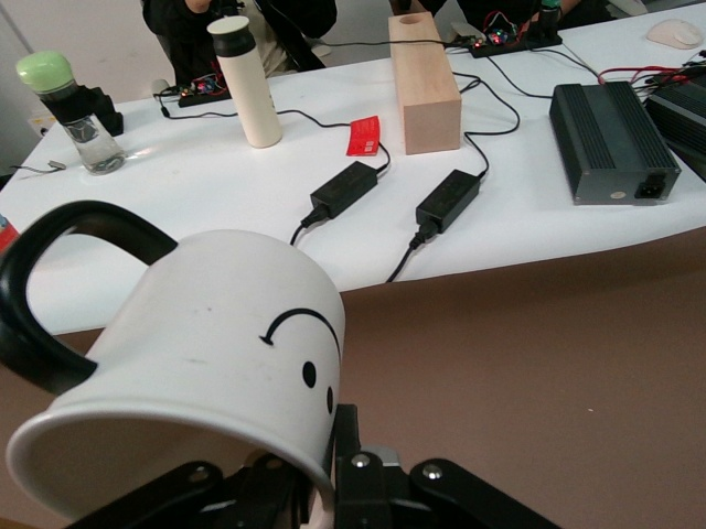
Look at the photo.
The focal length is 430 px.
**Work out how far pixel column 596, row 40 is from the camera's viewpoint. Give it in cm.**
94.0 centimeters

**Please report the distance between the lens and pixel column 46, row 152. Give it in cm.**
89.5 centimeters

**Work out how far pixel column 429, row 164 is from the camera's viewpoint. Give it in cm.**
70.9 centimeters

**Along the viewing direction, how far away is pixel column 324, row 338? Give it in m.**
0.147 meters

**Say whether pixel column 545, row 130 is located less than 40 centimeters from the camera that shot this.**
no

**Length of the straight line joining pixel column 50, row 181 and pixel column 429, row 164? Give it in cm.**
72.2 centimeters

